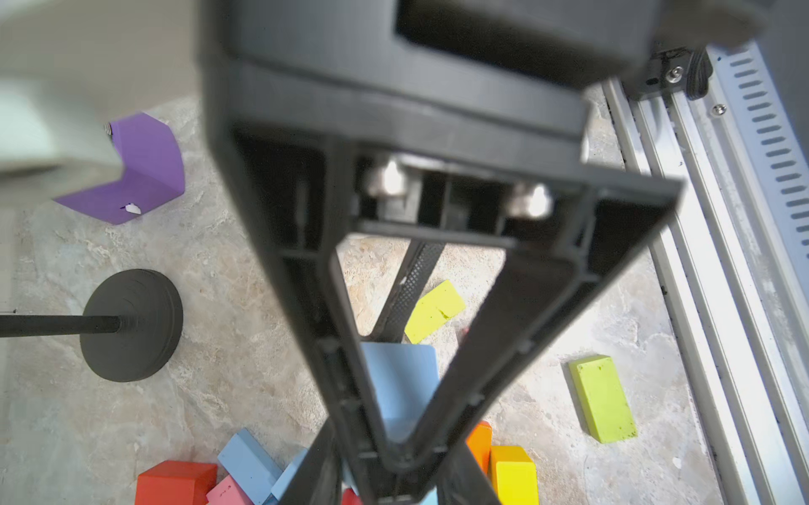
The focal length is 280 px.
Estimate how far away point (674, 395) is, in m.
0.238
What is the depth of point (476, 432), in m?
0.235
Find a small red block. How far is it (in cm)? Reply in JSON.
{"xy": [175, 482], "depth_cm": 24.7}
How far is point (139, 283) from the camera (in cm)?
29.5
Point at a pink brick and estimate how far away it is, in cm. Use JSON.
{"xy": [226, 486], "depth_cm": 25.4}
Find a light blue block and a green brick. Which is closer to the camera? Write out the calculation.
Light blue block: pixel (245, 460), depth: about 25.5 cm
Green brick: pixel (608, 414), depth: about 22.9 cm
Comparison: 22.9 < 25.5
Closer to the camera: green brick
